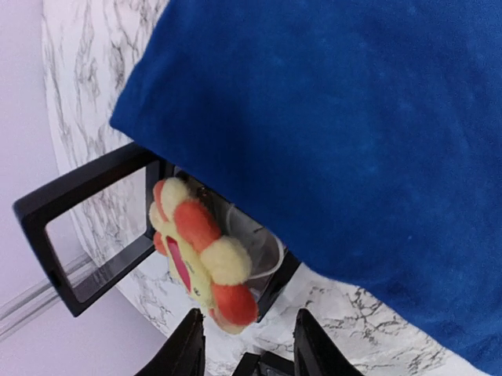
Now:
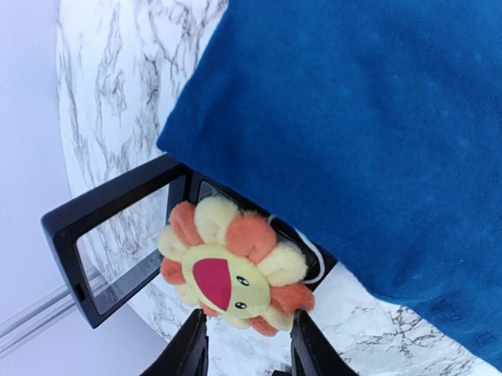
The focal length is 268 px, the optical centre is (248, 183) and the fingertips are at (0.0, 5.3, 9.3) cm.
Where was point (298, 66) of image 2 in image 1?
[234, 40]
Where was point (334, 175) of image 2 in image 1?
[269, 146]
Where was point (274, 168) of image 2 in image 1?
[208, 139]
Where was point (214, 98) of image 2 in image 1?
[157, 76]
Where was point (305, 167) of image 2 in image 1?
[239, 137]
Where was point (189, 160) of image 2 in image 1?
[134, 137]
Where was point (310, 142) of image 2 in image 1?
[244, 113]
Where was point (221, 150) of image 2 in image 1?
[159, 124]
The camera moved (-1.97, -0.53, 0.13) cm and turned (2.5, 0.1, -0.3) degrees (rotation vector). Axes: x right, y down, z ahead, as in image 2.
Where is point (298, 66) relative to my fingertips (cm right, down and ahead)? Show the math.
In image 1: (234, 40)
Lens distortion: too large to triangulate
Depth ~ 7.5 cm
Right of the camera ~ 1.5 cm
Down from the camera ~ -3.5 cm
From the fingertips = (right, down, depth) - fingertips = (1.5, -3.5, 7.5) - (0.0, 5.3, 9.3) = (1.5, -8.8, -1.8) cm
Between the fingers? no
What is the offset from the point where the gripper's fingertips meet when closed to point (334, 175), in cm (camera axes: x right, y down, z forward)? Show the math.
In image 1: (269, 146)
Lens distortion: small
Corrected for the turn = (269, 146) rotated by (-2.5, -0.1, 0.3) degrees = (269, 158)
Shift in x = 269 - 334 = -65 px
Pixels from centre = 269 - 248 = 21 px
Depth = (focal length * move right - pixels from centre * move ahead) / shift = (268 * (-1.97) - 21 * 0.13) / (-65) = (-527.96 - 2.73) / (-65) = -530.69 / (-65) = 8.2 cm
Right of the camera = (x - centre x) * depth / focal length = (334 - 248) * 8.2 / 268 = 2.6 cm
Down from the camera = (y - centre y) * depth / focal length = (175 - 183) * 8.2 / 268 = -0.2 cm
From the fingertips = (right, down, depth) - fingertips = (2.6, -0.2, 8.2) - (0.0, 5.3, 9.3) = (2.6, -5.5, -1.1) cm
Between the fingers? no
